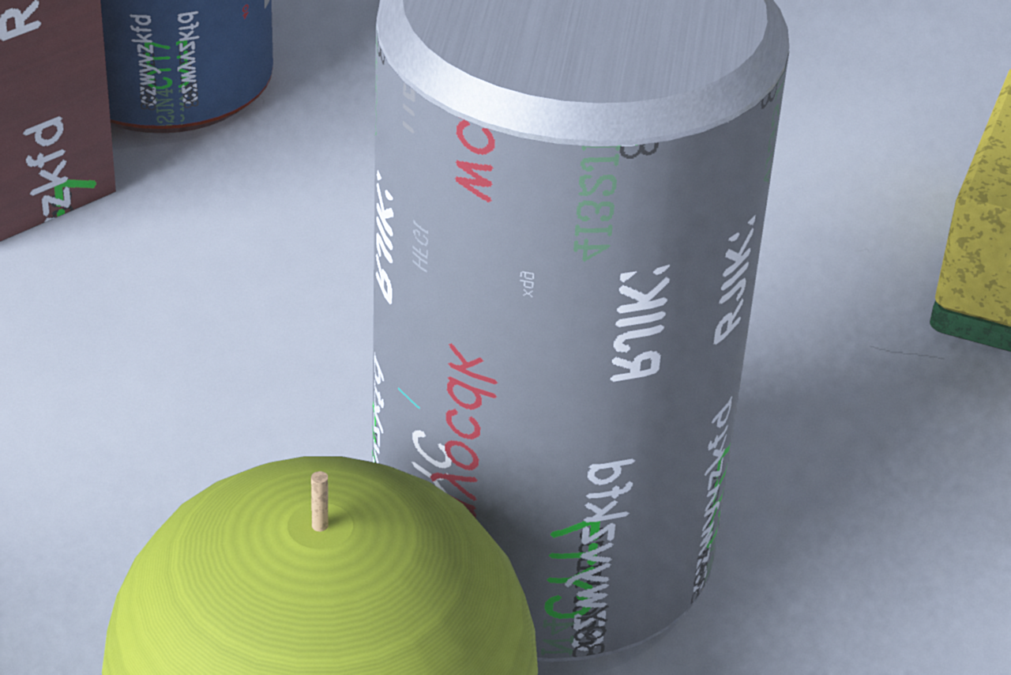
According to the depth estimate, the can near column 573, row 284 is 34.5 centimeters from the camera.
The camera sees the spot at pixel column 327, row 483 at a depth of 33.3 centimeters.
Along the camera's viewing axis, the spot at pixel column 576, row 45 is 34.1 centimeters out.
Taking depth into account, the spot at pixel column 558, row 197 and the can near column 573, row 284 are 1.7 centimeters apart.
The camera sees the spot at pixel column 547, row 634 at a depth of 39.6 centimeters.
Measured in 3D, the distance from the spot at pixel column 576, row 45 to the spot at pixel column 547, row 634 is 11.3 centimeters.
